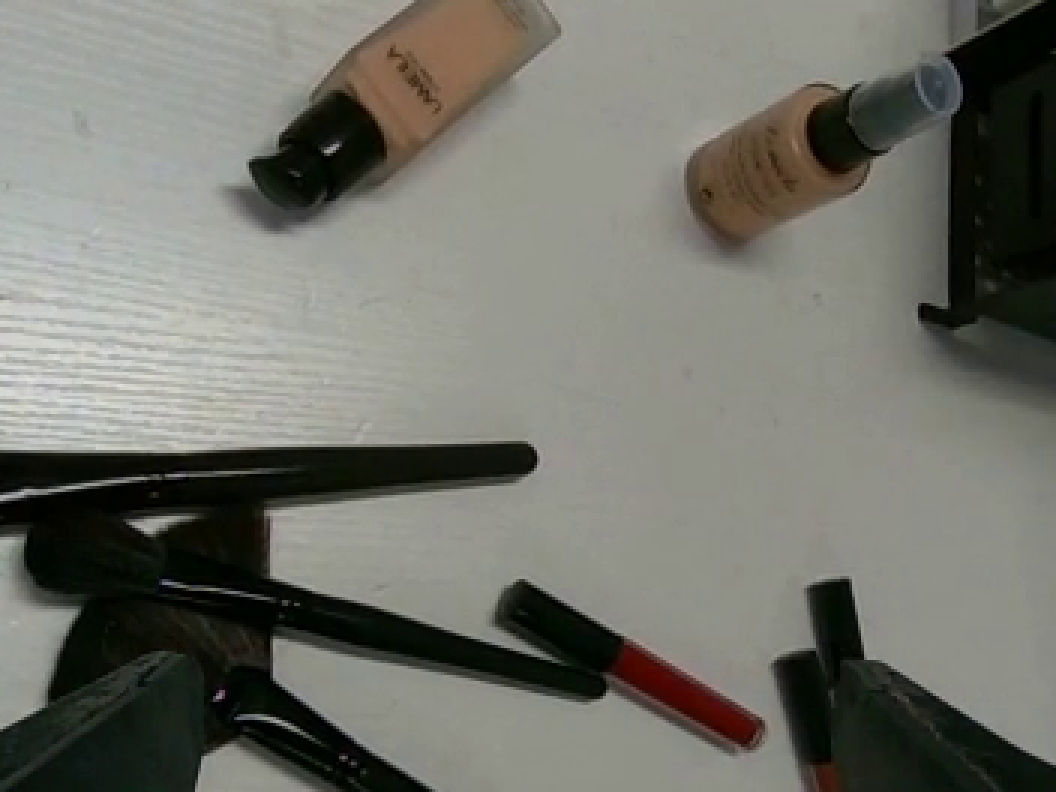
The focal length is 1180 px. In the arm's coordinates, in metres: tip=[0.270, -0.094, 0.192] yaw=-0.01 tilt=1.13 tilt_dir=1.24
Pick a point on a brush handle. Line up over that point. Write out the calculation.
Brush handle: pixel (253, 703)
Going straight down, the gripper lands at: (147, 701)
Error right in the picture ≈ 0.025 m
Error up in the picture ≈ 0.000 m
Picture right, in the arm's axes = (cos(yaw), sin(yaw)) = (cos(-0.01), sin(-0.01)) = (1.000, -0.010)
Picture up, in the arm's axes = (-sin(yaw), cos(yaw)) = (0.010, 1.000)
Move = error right · picture right + error up · picture up = 0.025 · (1.000, -0.010) + 0.000 · (0.010, 1.000) = (0.025, 0.000) m
Goal = tip + move = (0.270, -0.094) + (0.025, 0.000) = (0.295, -0.094) m
Distance to move = √(0.025² + 0.000²) = 0.025 m
Lined up already (within 0.02 m)? 0.025 ≥ 0.02, so no
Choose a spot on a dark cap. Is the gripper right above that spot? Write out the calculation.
Dark cap: pixel (331, 142)
Going straight down, the gripper lands at: (147, 701)
Error right in the picture ≈ 0.032 m
Error up in the picture ≈ 0.146 m
Picture right, in the arm's axes = (cos(yaw), sin(yaw)) = (cos(-0.01), sin(-0.01)) = (1.000, -0.010)
Picture up, in the arm's axes = (-sin(yaw), cos(yaw)) = (0.010, 1.000)
Move = error right · picture right + error up · picture up = 0.032 · (1.000, -0.010) + 0.146 · (0.010, 1.000) = (0.033, 0.146) m
Goal = tip + move = (0.270, -0.094) + (0.033, 0.146) = (0.303, 0.052) m
Distance to move = √(0.033² + 0.146²) = 0.150 m
Lined up (within 0.02 m)? 0.150 ≥ 0.02, so no
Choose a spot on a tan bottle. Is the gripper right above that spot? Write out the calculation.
Tan bottle: pixel (478, 28)
Going straight down, the gripper lands at: (147, 701)
Error right in the picture ≈ 0.070 m
Error up in the picture ≈ 0.188 m
Picture right, in the arm's axes = (cos(yaw), sin(yaw)) = (cos(-0.01), sin(-0.01)) = (1.000, -0.010)
Picture up, in the arm's axes = (-sin(yaw), cos(yaw)) = (0.010, 1.000)
Move = error right · picture right + error up · picture up = 0.070 · (1.000, -0.010) + 0.188 · (0.010, 1.000) = (0.072, 0.187) m
Goal = tip + move = (0.270, -0.094) + (0.072, 0.187) = (0.342, 0.093) m
Distance to move = √(0.072² + 0.187²) = 0.200 m
Lined up (within 0.02 m)? 0.200 ≥ 0.02, so no
